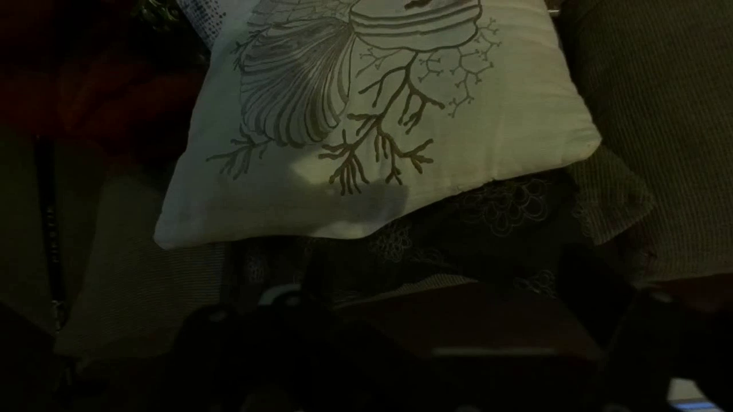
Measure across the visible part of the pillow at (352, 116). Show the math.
Real size: about 36.3 cm
Endpoints: (191, 125), (583, 105)
Size in pixels = sqrt((583 - 191)^2 + (125 - 105)^2) = 393 px
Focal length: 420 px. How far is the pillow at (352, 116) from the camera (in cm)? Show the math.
Depth = focal length * real size / size in pixels = 420 * 36.3 / 393 = 38.8 cm
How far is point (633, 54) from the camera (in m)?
0.584
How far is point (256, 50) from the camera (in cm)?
43.0
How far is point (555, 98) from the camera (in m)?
0.320
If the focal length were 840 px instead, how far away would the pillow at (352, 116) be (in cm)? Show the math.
Depth = focal length * real size / size in pixels = 840 * 36.3 / 393 = 77.6 cm
